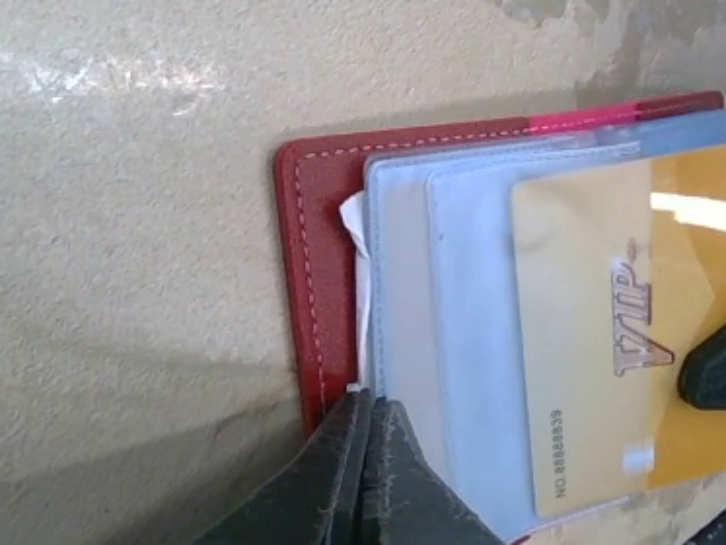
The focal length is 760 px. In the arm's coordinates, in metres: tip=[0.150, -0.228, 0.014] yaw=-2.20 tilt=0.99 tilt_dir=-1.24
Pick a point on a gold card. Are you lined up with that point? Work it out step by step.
Gold card: at (629, 244)
Going straight down, the gripper lands at: (351, 408)
Offset right in the image ≈ 0.054 m
Offset up in the image ≈ 0.033 m
Image right, in the arm's axes = (cos(yaw), sin(yaw)) = (cos(-2.20), sin(-2.20)) = (-0.589, -0.808)
Image up, in the arm's axes = (-sin(yaw), cos(yaw)) = (0.808, -0.589)
Move = offset right × image right + offset up × image up = 0.054 × (-0.589, -0.808) + 0.033 × (0.808, -0.589) = (-0.005, -0.063) m
Target = tip + move = (0.150, -0.228) + (-0.005, -0.063) = (0.145, -0.291) m
Length of the move = √((-0.005)² + (-0.063)²) = 0.063 m
Lined up (within 0.02 m)? 0.063 ≥ 0.02, so no
